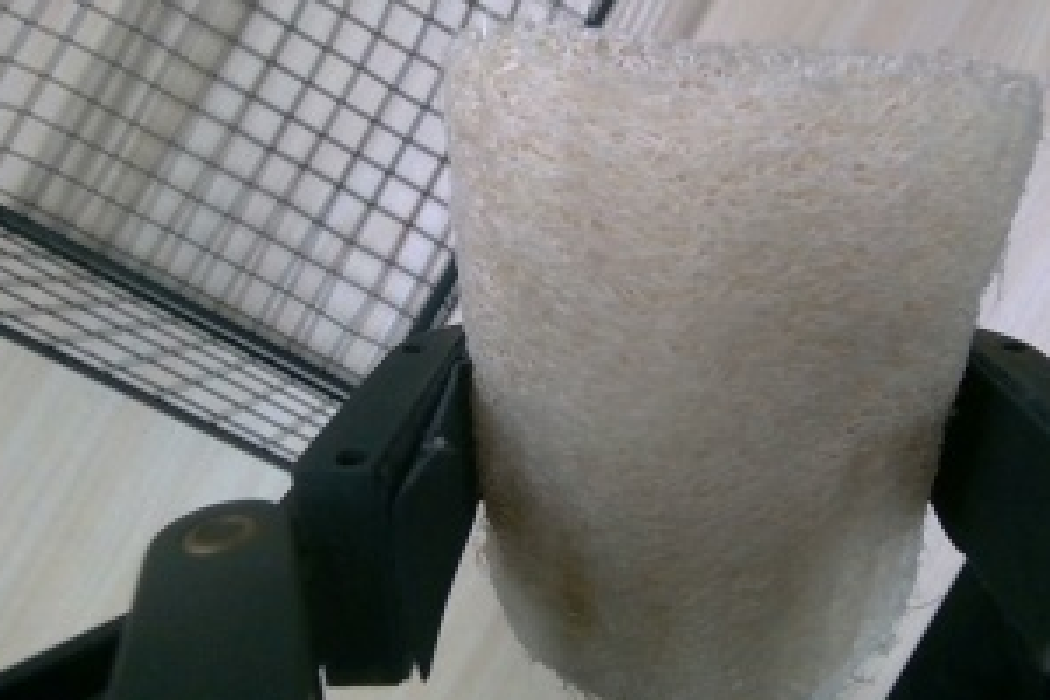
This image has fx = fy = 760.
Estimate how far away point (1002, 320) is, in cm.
28.3
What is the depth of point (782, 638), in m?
0.084
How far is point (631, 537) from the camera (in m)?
0.078
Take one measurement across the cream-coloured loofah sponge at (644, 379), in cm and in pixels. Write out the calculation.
Actual size ≈ 5.1 cm
Endpoints: (473, 367), (951, 403)
Apparent size = sqrt((951 - 473)^2 + (403 - 367)^2) = 479 px
